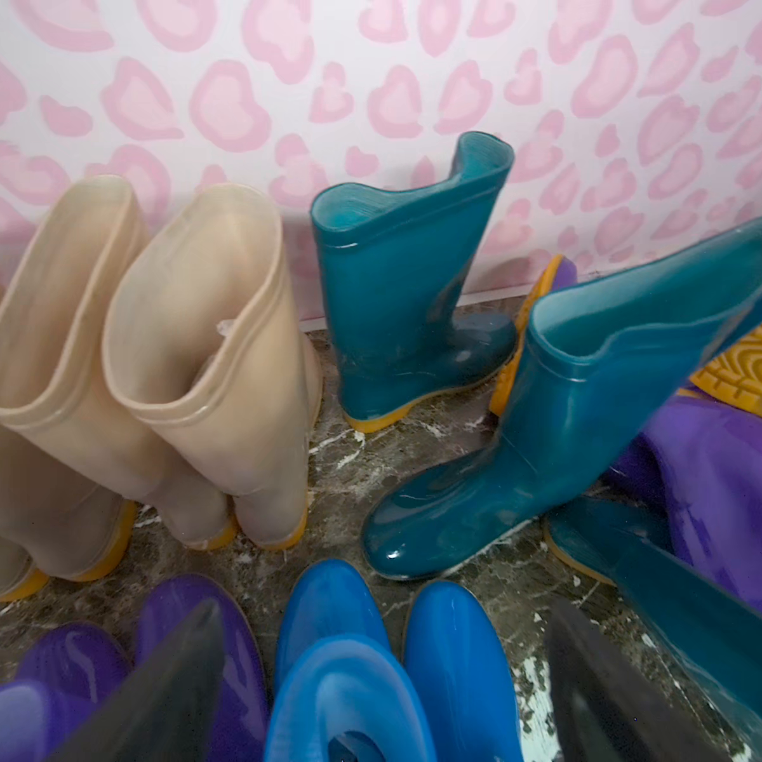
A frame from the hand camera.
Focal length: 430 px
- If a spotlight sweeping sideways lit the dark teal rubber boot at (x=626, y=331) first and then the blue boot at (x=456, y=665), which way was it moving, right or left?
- left
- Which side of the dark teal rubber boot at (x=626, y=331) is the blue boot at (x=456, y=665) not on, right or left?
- right
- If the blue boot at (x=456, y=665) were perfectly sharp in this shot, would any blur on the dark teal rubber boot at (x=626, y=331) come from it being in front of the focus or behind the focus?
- in front of the focus
